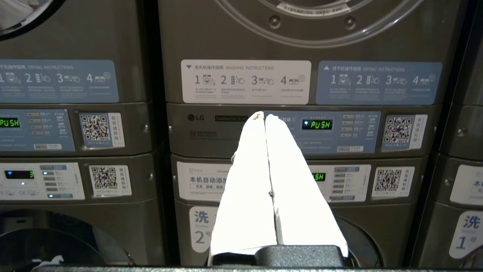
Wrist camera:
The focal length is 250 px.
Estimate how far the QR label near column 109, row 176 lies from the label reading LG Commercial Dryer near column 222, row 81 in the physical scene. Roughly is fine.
15in
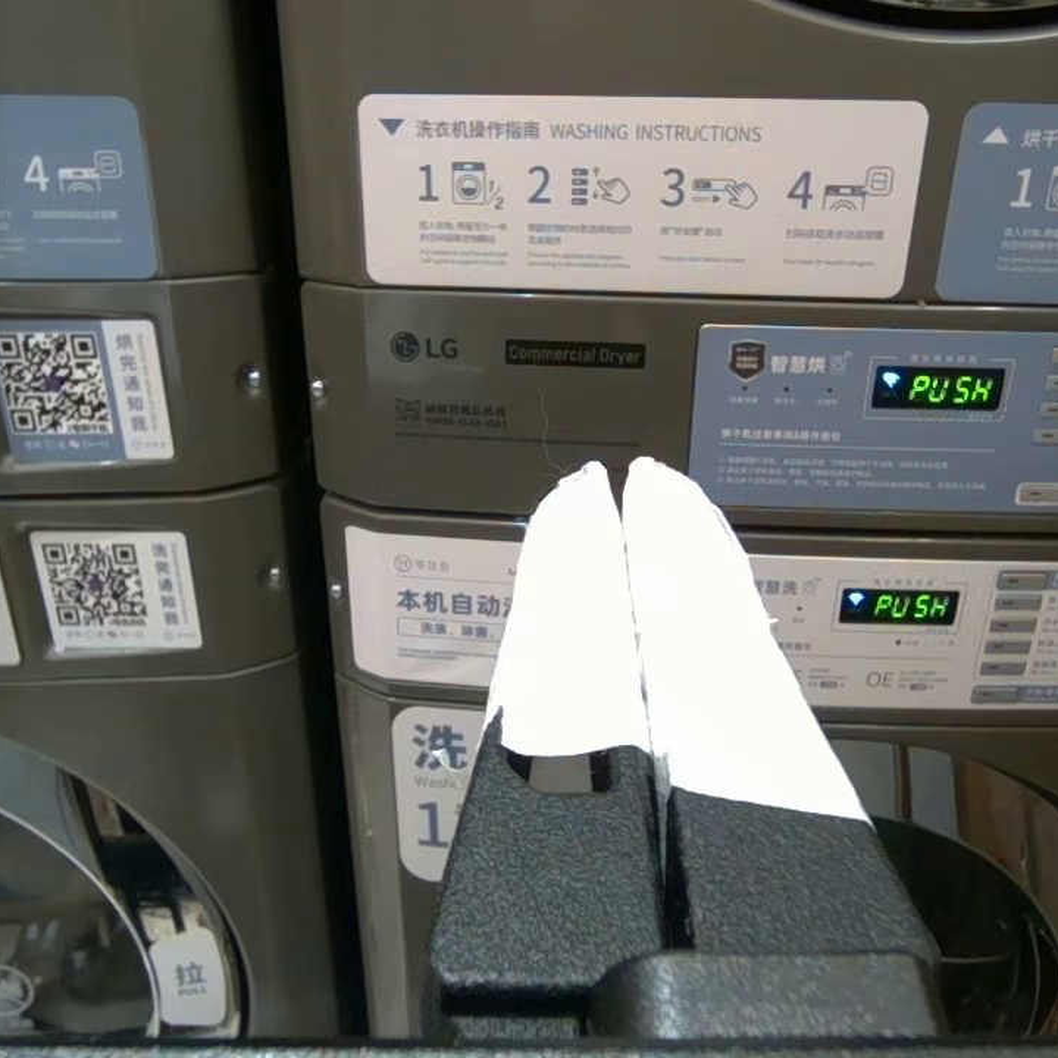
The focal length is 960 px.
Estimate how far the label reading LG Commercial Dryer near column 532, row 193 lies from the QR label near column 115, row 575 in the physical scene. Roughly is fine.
14in
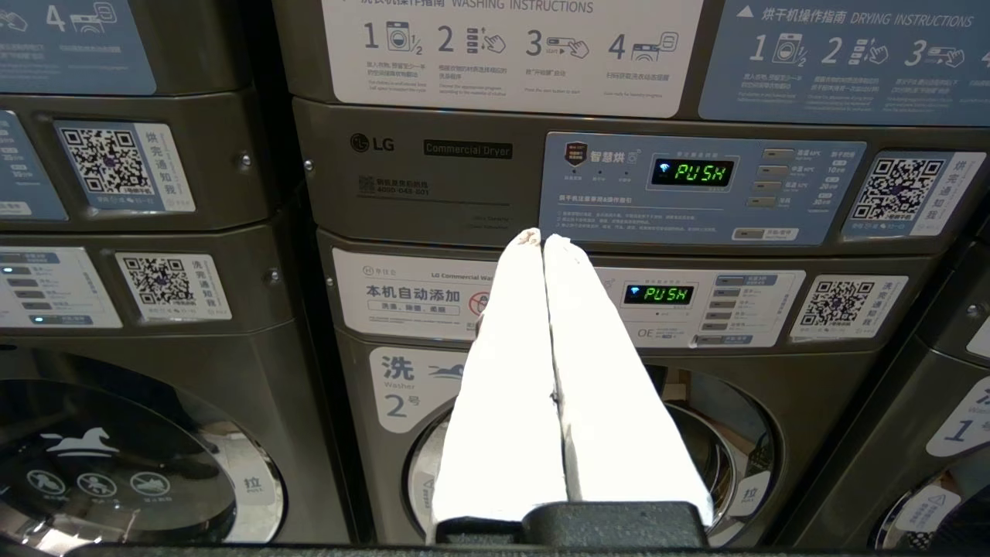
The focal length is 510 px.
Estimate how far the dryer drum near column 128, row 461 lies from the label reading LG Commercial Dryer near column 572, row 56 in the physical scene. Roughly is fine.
31in
